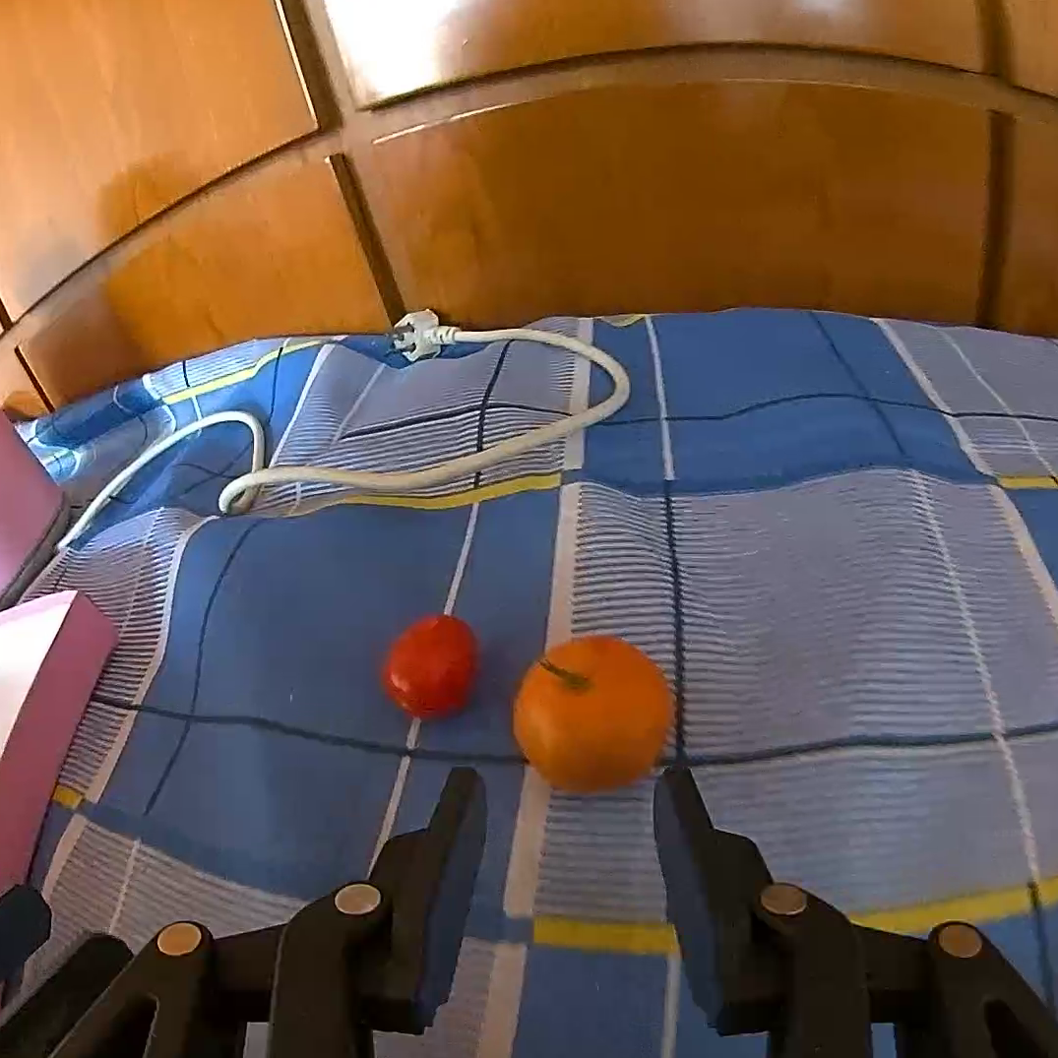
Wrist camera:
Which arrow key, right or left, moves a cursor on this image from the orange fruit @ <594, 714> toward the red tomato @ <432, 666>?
Left

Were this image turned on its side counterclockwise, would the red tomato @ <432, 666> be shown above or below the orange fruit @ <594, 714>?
Below

